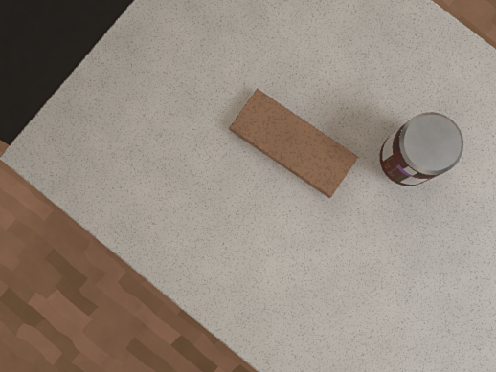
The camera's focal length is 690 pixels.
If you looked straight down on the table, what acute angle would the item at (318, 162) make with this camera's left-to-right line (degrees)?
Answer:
35
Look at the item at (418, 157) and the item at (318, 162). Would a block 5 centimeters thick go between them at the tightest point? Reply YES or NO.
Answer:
NO
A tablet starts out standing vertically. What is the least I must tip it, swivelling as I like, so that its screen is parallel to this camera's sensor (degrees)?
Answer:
82
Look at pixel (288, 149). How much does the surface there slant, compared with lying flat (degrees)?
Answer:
0
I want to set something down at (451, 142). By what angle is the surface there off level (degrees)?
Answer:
0
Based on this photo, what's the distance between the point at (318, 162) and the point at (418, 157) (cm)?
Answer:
14
